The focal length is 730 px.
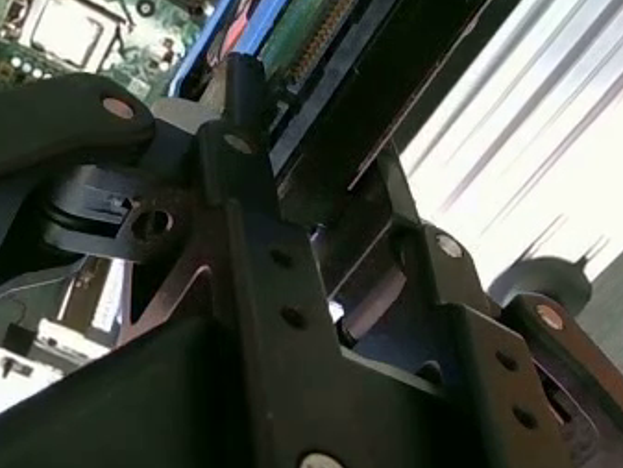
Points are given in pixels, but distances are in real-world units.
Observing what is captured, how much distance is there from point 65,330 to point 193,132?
1.127 feet

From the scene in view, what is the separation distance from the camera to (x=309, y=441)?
7.1cm

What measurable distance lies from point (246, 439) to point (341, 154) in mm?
77

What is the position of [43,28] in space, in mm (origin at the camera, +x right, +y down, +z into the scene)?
(-165, -127, 431)

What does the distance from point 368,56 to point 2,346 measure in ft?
1.05

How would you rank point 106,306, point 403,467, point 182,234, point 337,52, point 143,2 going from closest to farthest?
point 403,467
point 182,234
point 337,52
point 143,2
point 106,306

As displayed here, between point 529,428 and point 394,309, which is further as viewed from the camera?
point 394,309

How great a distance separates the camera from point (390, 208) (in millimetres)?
134

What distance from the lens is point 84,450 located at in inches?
2.58

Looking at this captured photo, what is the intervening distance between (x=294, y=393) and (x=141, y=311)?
0.04 m

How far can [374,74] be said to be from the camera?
0.431 feet

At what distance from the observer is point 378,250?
0.433ft

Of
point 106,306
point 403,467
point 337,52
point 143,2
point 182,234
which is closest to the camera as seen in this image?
point 403,467

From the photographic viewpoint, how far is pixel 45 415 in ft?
0.22

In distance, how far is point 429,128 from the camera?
0.51 meters

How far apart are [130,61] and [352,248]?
1.162 ft

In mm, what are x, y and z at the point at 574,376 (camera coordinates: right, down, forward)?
(39, 21, 115)

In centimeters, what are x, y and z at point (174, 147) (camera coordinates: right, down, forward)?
(-2.2, -1.4, 11.5)

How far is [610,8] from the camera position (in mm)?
462

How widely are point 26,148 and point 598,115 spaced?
478 millimetres

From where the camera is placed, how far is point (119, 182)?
0.342 ft

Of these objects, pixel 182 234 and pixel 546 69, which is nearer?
pixel 182 234

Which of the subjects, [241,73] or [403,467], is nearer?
[403,467]
